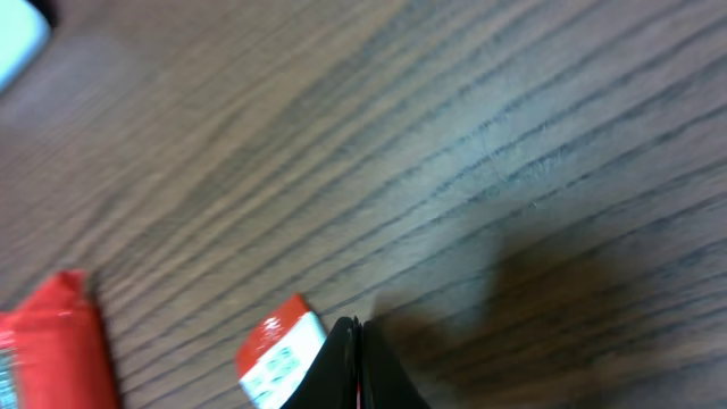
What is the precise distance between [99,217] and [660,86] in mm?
209

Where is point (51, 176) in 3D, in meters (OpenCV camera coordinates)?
(-0.152, -0.013, 0.179)

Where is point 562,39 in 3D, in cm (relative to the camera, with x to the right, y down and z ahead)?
(5.6, -4.6, 10.2)

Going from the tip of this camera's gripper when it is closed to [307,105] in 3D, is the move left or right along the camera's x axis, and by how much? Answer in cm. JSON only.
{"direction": "left", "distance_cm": 1.8}

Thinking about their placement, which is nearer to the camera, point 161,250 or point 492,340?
point 492,340

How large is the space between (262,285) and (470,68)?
0.324ft

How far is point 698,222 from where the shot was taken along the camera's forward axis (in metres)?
0.087

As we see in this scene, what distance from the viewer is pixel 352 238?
0.391 ft

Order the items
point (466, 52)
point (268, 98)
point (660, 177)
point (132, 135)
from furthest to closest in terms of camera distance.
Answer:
point (132, 135) → point (268, 98) → point (466, 52) → point (660, 177)

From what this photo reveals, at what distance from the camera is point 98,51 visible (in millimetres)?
175

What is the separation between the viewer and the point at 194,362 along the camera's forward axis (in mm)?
137

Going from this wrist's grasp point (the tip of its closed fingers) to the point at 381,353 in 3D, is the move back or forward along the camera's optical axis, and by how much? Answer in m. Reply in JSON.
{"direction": "back", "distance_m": 0.023}

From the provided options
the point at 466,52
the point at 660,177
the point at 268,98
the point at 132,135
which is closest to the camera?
the point at 660,177

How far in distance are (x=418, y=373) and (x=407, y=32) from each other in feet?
0.347

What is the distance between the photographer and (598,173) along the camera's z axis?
0.096 metres

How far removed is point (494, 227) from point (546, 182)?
1.8 centimetres

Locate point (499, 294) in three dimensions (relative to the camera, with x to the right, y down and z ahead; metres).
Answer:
(0.039, 0.026, 0.102)

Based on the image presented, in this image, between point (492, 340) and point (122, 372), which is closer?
point (492, 340)

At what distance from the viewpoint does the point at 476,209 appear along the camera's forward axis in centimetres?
10.6

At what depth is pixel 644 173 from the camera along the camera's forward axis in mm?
92

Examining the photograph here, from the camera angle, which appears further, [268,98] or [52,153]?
[52,153]

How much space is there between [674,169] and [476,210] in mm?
48

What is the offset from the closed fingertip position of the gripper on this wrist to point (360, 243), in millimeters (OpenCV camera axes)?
(0, -22, 23)

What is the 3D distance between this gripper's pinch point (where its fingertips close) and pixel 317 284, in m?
0.032

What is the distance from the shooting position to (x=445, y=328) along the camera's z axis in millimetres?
106

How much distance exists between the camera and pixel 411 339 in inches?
4.30
